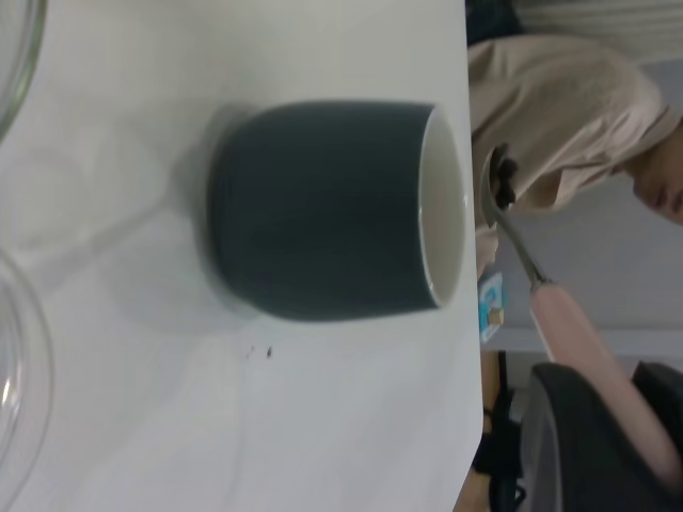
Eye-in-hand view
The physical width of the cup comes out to 116 mm.
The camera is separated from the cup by 236 mm.
